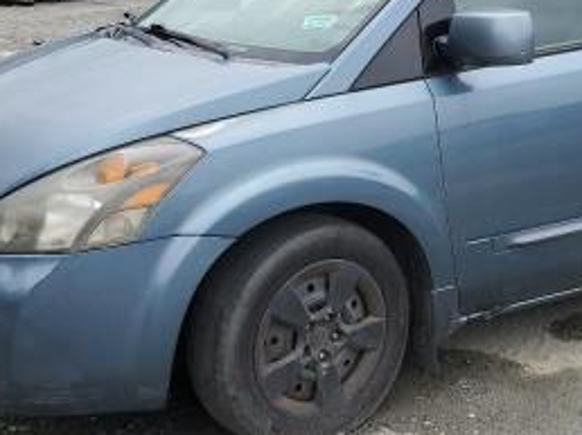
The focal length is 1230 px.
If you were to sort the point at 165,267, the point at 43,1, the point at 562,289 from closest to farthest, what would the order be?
the point at 165,267 < the point at 562,289 < the point at 43,1

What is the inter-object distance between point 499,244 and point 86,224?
129 cm

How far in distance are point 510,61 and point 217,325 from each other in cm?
116

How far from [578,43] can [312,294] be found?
125 centimetres

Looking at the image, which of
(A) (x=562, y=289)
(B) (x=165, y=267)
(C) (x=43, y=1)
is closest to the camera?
(B) (x=165, y=267)

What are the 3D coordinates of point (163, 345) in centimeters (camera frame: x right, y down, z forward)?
(-34, 35, 343)

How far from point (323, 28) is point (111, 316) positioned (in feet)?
3.76

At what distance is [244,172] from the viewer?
3451mm

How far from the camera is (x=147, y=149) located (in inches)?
136

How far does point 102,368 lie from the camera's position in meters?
3.41

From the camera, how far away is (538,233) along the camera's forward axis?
3.90 meters

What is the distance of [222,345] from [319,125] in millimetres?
685

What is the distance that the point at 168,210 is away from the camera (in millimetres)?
3379

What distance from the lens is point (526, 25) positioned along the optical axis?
142 inches

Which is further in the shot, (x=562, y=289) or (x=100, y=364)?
(x=562, y=289)

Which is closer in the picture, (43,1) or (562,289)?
(562,289)

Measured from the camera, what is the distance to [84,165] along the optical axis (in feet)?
11.2

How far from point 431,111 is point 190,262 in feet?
2.88

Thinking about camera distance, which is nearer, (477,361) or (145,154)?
(145,154)

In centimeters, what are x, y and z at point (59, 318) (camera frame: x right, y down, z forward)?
(-60, 27, 335)

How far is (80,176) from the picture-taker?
341 centimetres

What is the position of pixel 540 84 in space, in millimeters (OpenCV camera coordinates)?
(792, -425, 3845)

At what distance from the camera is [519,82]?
3.82 meters
